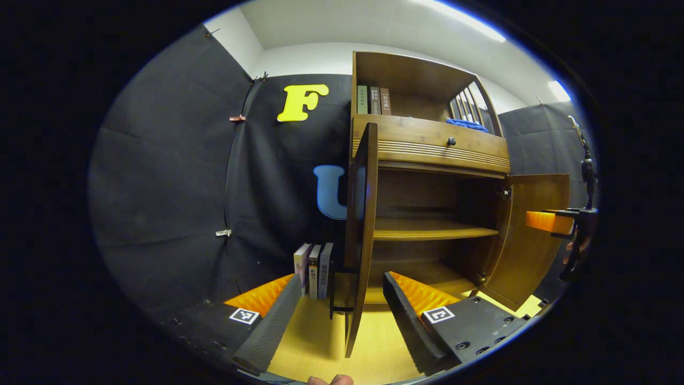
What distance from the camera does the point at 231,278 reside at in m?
0.72

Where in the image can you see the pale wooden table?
[374,353]

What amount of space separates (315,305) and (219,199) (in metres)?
0.71

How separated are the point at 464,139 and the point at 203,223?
3.544ft

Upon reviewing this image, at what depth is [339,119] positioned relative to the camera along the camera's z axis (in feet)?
2.79

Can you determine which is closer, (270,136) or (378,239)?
(378,239)

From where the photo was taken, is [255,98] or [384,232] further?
[255,98]

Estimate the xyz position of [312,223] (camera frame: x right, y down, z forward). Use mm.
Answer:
(-144, 168, 863)

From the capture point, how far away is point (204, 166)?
58.8cm

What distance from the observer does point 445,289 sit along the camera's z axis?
0.48 metres

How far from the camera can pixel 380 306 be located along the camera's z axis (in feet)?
1.61

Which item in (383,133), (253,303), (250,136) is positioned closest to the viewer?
(253,303)

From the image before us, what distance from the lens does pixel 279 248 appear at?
2.848 ft

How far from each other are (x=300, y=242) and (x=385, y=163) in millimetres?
676

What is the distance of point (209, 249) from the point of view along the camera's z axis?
0.60 metres

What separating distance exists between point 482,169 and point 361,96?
1.937ft

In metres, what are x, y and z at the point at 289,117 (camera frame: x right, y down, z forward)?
(-0.289, -0.492, 0.839)

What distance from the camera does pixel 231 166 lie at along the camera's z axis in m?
0.76
